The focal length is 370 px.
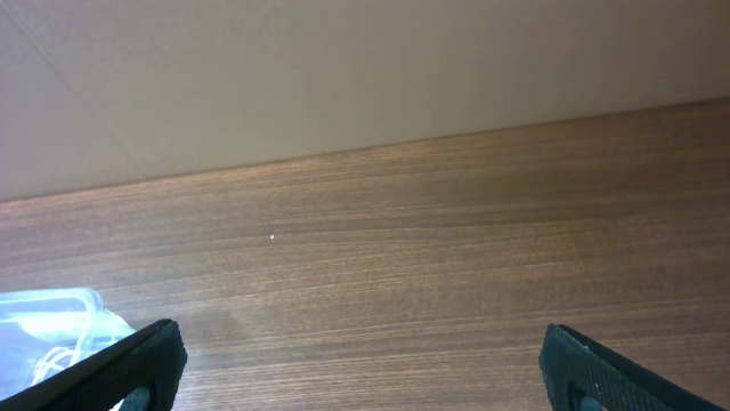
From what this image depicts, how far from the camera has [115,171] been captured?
0.441m

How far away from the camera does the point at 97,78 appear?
0.338m

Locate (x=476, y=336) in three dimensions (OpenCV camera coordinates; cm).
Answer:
(10.0, 11.6, 32.3)

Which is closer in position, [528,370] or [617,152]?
[528,370]

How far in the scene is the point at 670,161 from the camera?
0.411m

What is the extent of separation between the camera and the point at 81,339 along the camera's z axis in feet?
0.836

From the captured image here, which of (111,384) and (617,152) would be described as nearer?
(111,384)

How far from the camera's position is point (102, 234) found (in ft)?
1.353

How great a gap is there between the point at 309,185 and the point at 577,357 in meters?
0.370

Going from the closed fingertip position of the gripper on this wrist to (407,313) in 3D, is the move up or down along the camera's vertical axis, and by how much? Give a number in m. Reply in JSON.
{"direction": "down", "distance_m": 0.065}

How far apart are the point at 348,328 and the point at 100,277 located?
0.266m

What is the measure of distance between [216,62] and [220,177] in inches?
5.95

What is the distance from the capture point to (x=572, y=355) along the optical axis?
0.267ft

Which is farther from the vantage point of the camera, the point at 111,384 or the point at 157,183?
the point at 157,183

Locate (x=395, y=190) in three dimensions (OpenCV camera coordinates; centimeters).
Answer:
(3.8, -1.6, 41.7)

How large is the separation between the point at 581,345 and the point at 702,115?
1.756 ft

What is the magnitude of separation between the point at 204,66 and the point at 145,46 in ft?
0.160

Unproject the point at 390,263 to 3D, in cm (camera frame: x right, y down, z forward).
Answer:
(2.9, 5.9, 36.8)

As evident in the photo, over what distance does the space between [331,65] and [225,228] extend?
0.678ft

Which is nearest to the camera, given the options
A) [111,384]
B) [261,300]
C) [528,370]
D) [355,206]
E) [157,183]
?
[111,384]

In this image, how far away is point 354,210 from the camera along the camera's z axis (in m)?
0.406

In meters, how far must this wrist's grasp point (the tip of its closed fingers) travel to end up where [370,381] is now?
0.243

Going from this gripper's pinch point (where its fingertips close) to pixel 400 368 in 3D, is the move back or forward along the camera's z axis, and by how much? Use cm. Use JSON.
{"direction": "forward", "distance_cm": 21.8}

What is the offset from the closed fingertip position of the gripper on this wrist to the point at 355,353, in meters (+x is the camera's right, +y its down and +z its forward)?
(-0.005, 0.096, 0.228)

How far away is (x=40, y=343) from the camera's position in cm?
33.4

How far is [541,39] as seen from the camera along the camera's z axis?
0.357 m

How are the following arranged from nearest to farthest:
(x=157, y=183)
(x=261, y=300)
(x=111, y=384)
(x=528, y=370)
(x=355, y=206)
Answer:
(x=111, y=384)
(x=528, y=370)
(x=261, y=300)
(x=355, y=206)
(x=157, y=183)
